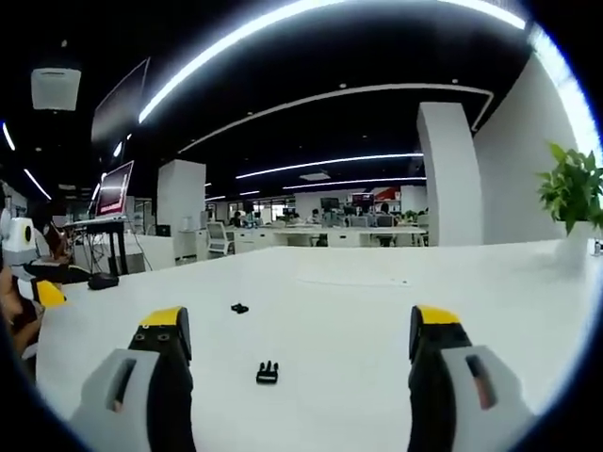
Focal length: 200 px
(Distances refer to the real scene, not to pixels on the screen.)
As the crow flies, the spot at pixel (217,72) to the spot at pixel (238,122) is 4.3 feet.
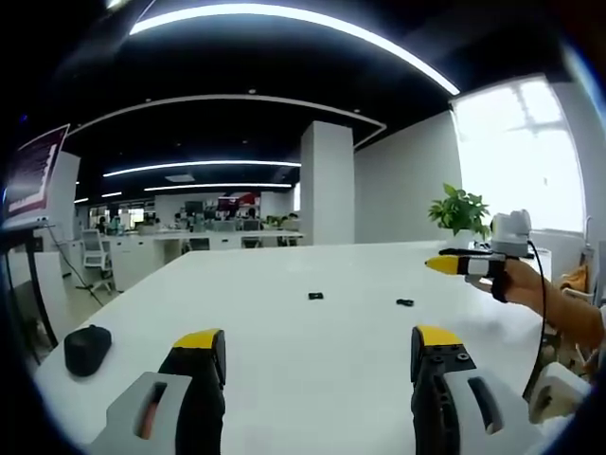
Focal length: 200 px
As the crow flies, the spot at pixel (350,233) to the spot at pixel (287,258) is 8.5 feet.
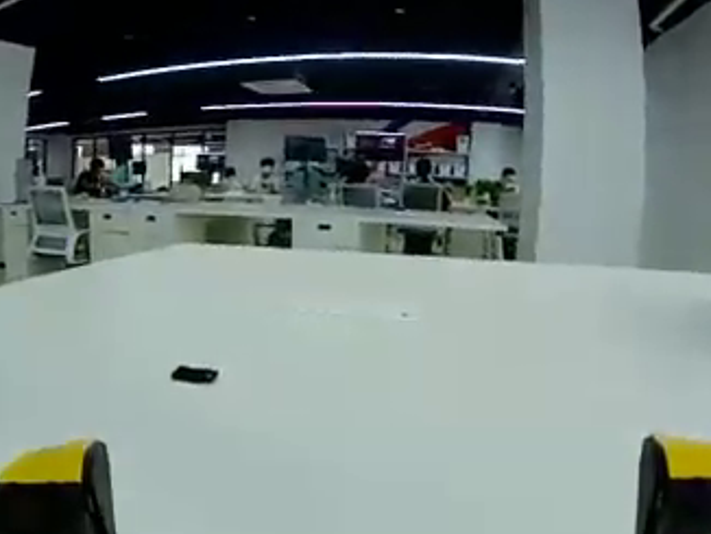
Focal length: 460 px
As the crow flies, the spot at pixel (169,234) to the spot at pixel (380,125) is 9.4 feet.
